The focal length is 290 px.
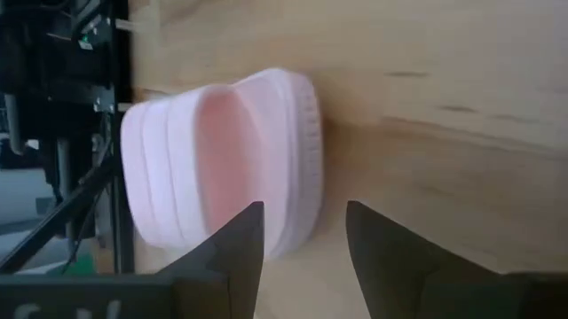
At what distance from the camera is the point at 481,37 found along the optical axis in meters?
0.091

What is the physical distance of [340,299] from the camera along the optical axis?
0.490ft

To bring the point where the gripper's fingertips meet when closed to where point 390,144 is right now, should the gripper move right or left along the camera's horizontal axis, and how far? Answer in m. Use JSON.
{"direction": "right", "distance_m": 0.034}

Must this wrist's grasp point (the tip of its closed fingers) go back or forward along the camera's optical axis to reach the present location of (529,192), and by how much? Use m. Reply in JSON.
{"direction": "back", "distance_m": 0.024}

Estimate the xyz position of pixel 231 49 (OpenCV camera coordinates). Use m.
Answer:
(-0.037, -0.082, 0.207)

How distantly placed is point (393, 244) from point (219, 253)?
0.043m

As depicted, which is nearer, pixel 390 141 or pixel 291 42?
pixel 390 141

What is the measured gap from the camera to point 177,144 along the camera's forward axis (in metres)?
0.142

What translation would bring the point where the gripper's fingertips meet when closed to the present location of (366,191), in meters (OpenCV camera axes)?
(0.027, -0.005, 0.021)

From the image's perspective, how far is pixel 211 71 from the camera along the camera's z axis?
0.235 m

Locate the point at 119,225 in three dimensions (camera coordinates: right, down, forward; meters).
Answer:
(-0.264, 0.104, 0.462)

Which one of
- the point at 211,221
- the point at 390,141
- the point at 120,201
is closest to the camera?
the point at 390,141

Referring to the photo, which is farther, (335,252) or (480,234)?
(335,252)

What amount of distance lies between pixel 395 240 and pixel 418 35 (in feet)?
0.254

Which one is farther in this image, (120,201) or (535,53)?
(120,201)

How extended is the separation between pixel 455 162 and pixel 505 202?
0.062ft

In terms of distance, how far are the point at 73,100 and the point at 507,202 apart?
0.486 meters

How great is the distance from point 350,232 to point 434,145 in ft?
0.147

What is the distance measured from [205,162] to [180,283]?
10.6cm

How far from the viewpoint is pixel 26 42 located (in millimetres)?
332

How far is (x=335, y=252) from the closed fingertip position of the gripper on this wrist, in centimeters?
5.2

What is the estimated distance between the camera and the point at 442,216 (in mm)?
105

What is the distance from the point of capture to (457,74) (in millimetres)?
97

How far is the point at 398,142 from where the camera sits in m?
0.116

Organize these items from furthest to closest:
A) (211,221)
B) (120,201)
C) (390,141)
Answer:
(120,201) > (211,221) > (390,141)

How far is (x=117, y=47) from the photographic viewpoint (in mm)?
389

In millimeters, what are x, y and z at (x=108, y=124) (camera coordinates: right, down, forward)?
(-258, -55, 423)
